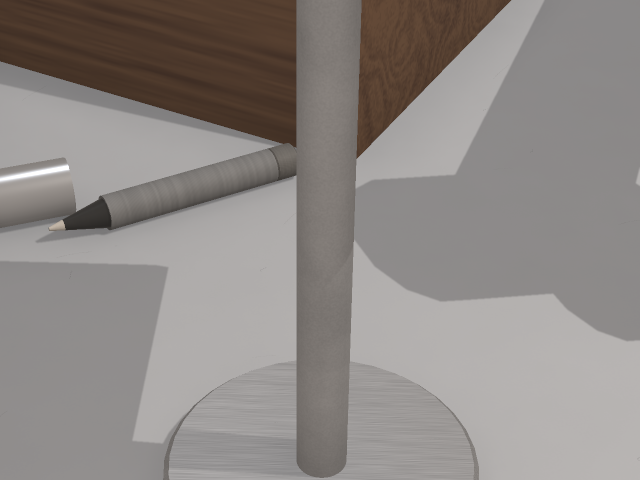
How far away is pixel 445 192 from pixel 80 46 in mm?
217

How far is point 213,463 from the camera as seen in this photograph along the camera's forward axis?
450mm

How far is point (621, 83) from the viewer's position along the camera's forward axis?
0.701 metres

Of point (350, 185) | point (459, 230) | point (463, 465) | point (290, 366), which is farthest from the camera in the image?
point (459, 230)

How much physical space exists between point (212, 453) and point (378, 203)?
0.613ft

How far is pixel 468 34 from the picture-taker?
0.733 metres

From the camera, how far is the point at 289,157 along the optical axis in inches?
23.91

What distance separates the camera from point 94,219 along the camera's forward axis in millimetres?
570

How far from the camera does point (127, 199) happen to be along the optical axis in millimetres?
574

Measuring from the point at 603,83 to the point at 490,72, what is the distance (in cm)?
6.3

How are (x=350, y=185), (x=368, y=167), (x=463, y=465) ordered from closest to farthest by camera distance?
(x=350, y=185)
(x=463, y=465)
(x=368, y=167)

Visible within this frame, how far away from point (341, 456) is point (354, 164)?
12.0cm

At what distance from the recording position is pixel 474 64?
717 millimetres

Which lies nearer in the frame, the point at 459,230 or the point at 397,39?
the point at 459,230

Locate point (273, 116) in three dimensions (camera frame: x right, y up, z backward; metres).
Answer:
(-0.024, 0.063, -0.638)

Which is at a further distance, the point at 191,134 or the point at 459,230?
the point at 191,134

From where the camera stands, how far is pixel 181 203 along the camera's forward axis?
58.6 cm

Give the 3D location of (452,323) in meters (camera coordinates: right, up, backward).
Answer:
(0.056, -0.035, -0.528)

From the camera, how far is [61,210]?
57.8 centimetres

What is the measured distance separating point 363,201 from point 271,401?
15.4 cm

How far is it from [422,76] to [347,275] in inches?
12.09

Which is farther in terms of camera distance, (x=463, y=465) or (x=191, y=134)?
(x=191, y=134)

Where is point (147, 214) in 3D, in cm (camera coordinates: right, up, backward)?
(-7.9, 1.2, -57.9)
